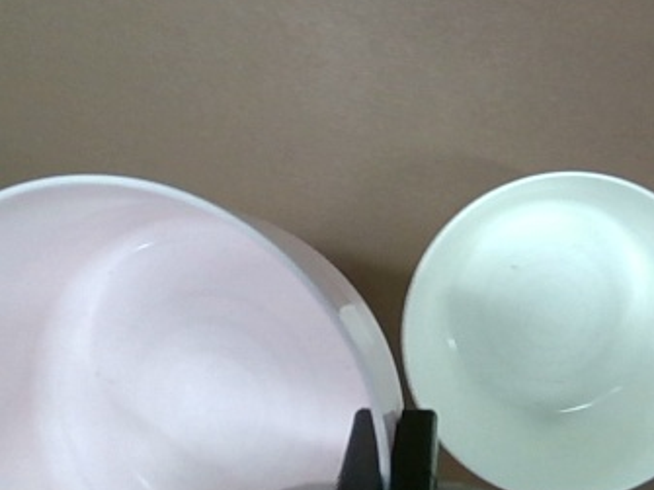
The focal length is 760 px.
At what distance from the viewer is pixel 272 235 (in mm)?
148

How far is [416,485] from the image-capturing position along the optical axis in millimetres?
134

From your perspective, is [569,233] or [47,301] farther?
[569,233]

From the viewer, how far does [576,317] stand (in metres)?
0.299

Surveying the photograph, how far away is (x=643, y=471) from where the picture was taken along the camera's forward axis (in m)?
0.271

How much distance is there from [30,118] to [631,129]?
0.818 ft

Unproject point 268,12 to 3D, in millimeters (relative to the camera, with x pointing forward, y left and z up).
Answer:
(311, 24, 96)

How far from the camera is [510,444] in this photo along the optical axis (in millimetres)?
290

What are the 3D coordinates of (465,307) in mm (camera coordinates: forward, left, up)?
(301, -56, -25)

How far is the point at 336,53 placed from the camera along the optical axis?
30.9 cm

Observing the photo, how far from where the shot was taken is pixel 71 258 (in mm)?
183

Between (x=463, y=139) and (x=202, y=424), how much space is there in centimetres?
16.7

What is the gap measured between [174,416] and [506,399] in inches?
6.15

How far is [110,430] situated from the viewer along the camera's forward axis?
19.7 centimetres

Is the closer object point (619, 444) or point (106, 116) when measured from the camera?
point (619, 444)

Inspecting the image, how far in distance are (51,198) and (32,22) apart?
202 millimetres

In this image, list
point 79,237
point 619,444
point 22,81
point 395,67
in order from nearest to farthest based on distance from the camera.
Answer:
1. point 79,237
2. point 619,444
3. point 395,67
4. point 22,81

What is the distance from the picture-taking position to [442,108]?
0.306 metres

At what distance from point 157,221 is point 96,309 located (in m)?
0.028

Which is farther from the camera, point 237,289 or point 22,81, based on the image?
point 22,81

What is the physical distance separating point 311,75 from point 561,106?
0.104 metres

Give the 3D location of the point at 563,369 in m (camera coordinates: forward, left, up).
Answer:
(0.302, -0.096, -0.051)

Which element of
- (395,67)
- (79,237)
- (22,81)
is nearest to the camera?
(79,237)
